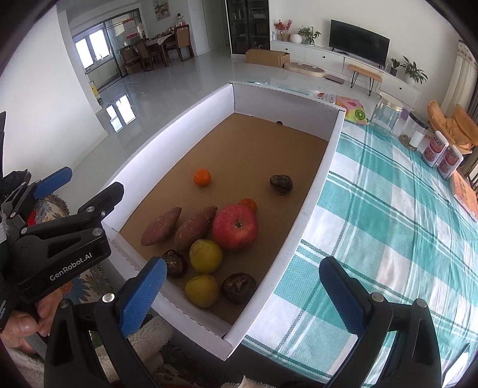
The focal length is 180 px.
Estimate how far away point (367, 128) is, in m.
0.448
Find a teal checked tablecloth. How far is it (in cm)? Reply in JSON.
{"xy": [388, 215], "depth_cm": 29.6}
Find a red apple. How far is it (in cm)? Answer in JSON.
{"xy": [235, 227], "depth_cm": 24.9}
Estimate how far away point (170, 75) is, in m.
2.434
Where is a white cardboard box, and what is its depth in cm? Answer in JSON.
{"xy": [311, 206], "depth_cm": 20.9}
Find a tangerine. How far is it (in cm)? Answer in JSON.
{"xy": [202, 177], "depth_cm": 33.8}
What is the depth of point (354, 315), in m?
0.062
